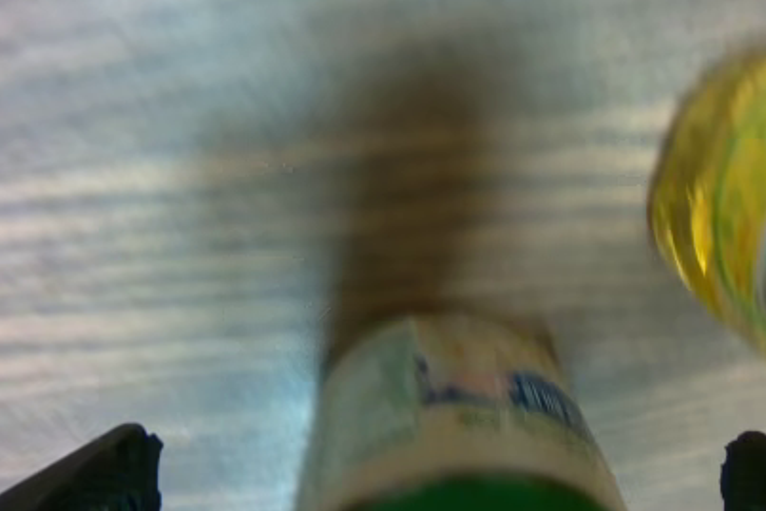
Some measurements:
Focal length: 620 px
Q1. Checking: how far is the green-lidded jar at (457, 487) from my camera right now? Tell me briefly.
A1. It's roughly 9.7 cm from the lens.

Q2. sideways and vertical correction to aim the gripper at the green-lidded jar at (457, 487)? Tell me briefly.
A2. Shift it 0.0 cm to the left and 0.5 cm down.

